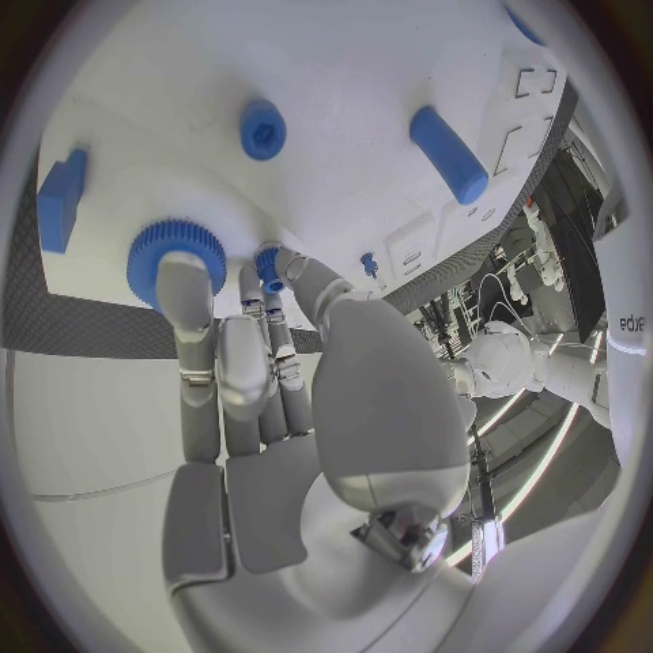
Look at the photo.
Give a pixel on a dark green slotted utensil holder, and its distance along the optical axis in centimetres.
Dark green slotted utensil holder not found
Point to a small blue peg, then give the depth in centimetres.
(268, 265), 11 cm
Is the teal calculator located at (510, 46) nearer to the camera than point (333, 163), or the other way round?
Not in frame
